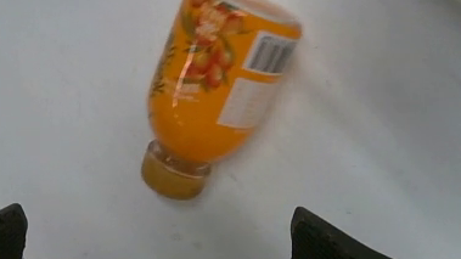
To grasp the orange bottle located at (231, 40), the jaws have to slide right.
